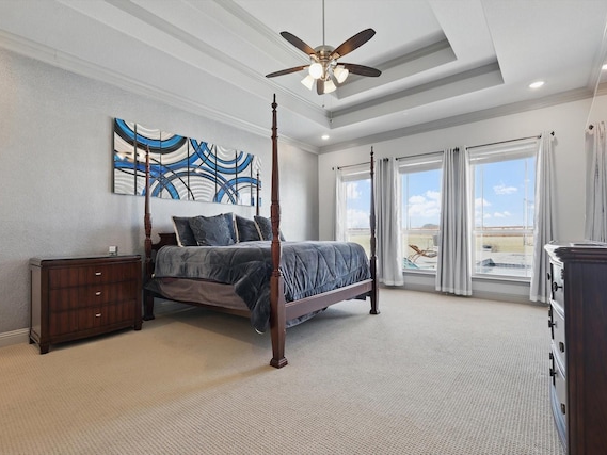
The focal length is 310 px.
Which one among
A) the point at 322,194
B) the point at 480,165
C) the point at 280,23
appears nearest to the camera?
the point at 280,23

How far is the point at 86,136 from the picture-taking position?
3.19 m

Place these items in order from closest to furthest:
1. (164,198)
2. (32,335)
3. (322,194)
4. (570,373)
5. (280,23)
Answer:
(570,373) < (32,335) < (280,23) < (164,198) < (322,194)

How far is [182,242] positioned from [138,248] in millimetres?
554

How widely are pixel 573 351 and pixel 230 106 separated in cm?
426

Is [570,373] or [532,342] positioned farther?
[532,342]

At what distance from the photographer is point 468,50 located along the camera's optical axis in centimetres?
347

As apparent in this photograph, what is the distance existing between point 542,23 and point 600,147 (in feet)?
4.89

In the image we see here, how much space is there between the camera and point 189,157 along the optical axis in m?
4.13

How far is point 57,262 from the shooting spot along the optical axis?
2549 mm

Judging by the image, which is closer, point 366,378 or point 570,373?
point 570,373

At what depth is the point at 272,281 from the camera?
2.42 metres

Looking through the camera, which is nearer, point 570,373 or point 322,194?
point 570,373

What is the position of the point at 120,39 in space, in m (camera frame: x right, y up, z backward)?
(-1.68, 1.71, -2.79)

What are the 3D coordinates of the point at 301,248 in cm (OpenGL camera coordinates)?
(-3, -20, -299)

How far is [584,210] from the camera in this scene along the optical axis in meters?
3.94

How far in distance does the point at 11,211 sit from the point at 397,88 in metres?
4.66

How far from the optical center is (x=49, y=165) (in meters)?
2.92

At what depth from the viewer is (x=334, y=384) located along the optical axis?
2.03 m

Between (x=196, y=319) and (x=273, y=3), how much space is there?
134 inches

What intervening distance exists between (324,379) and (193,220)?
2.49m

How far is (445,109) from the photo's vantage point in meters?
4.57

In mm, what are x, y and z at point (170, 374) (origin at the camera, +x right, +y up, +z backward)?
(-938, -1033, -2157)
